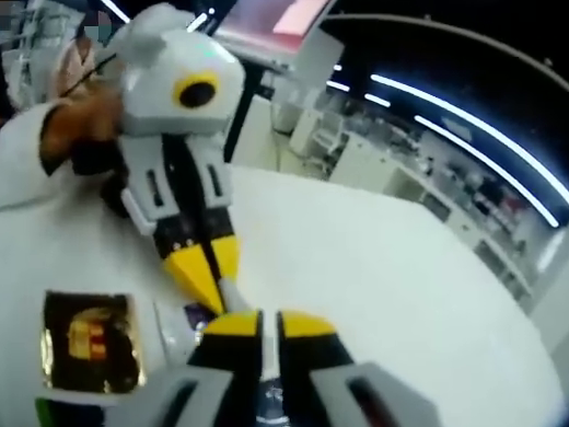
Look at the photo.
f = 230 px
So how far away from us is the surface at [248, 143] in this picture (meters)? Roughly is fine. 1.88 m.
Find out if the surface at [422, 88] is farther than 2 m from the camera Yes.
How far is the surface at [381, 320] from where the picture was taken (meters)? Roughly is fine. 0.20 m.
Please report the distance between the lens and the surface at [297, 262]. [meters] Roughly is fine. 0.23 m.
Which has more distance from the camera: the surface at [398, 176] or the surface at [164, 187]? The surface at [398, 176].
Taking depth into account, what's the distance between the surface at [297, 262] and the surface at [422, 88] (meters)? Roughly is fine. 5.17 m.
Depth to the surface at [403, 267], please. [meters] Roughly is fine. 0.32 m.
